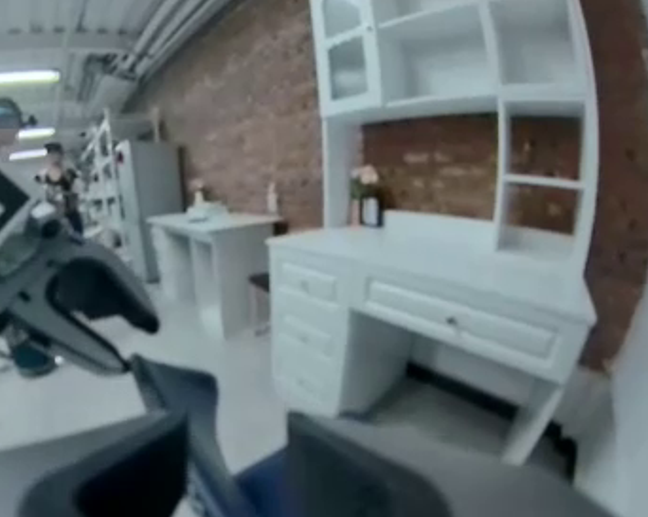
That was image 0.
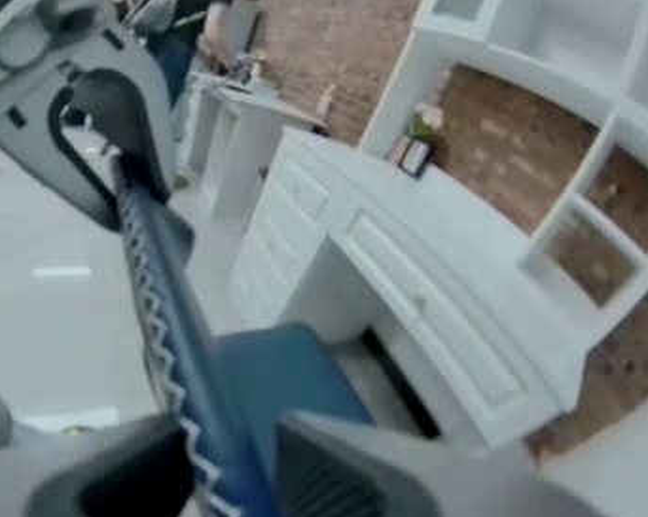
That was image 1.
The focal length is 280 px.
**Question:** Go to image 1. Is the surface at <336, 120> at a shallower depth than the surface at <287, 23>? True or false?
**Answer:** true

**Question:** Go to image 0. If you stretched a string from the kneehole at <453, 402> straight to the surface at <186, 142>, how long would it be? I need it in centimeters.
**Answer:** 293

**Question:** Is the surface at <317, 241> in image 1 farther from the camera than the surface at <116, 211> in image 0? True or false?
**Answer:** false

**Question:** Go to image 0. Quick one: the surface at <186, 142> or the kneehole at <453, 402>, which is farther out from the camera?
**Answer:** surface at <186, 142>

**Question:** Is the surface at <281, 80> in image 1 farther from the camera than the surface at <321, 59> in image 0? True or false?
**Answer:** true

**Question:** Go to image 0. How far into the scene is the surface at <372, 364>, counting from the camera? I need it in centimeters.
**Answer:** 114

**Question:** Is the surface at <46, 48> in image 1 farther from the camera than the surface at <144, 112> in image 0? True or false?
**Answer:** false

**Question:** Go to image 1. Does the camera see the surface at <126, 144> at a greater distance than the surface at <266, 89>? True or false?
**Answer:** false

